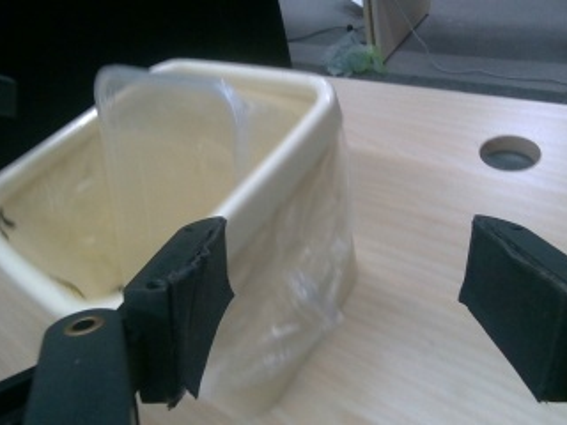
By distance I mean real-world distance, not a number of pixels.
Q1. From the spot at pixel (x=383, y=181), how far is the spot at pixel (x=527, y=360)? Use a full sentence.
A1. As the crow flies, the spot at pixel (x=383, y=181) to the spot at pixel (x=527, y=360) is 11.1 inches.

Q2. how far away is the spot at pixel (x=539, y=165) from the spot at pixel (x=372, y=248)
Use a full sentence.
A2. Going straight from the spot at pixel (x=372, y=248) to the spot at pixel (x=539, y=165) covers 6.4 inches.

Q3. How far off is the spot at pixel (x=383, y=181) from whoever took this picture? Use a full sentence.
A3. The camera is separated from the spot at pixel (x=383, y=181) by 13.7 inches.

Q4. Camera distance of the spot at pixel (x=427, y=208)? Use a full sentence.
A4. From the lens, the spot at pixel (x=427, y=208) is about 12.4 inches away.

